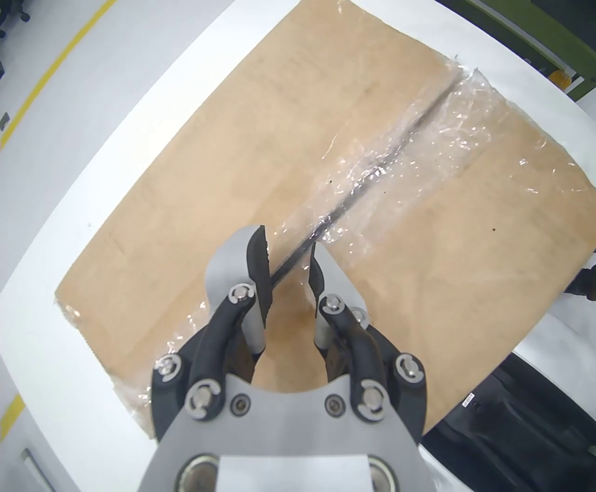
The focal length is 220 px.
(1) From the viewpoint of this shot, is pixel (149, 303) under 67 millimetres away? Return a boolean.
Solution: False
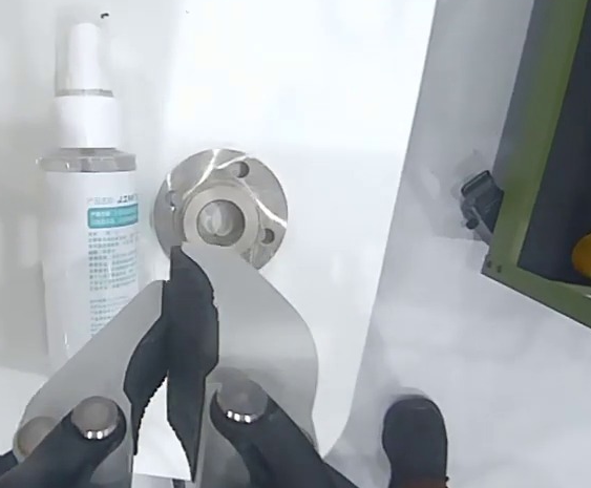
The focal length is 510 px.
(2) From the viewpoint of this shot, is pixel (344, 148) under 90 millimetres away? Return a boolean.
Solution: False
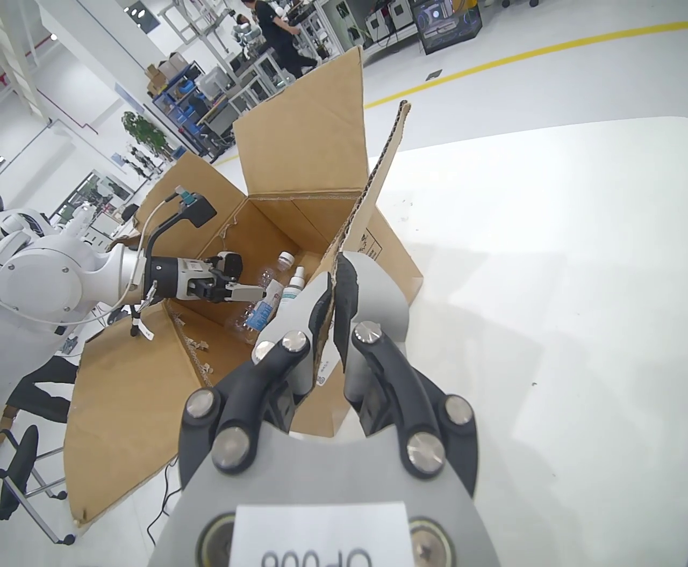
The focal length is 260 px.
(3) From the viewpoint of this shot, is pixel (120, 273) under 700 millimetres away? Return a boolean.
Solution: True
